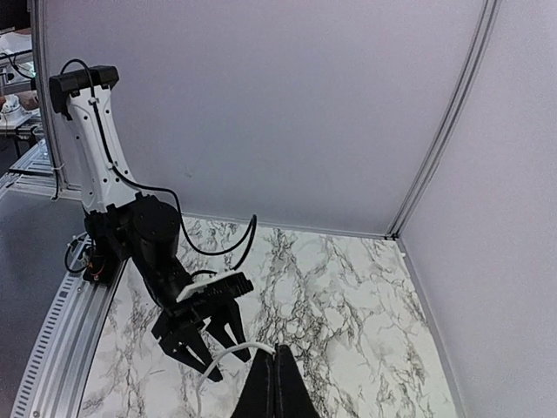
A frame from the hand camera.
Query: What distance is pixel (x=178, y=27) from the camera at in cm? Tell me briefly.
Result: Along the camera's viewing axis, pixel (x=178, y=27) is 52.9 cm out.
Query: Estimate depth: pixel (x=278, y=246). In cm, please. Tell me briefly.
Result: The distance between the lens and pixel (x=278, y=246) is 73.8 cm.
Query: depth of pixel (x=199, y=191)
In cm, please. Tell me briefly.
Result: In camera coordinates, pixel (x=199, y=191) has a depth of 78.9 cm.
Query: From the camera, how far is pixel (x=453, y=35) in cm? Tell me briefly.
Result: From the viewpoint of this photo, pixel (x=453, y=35) is 53.9 cm away.
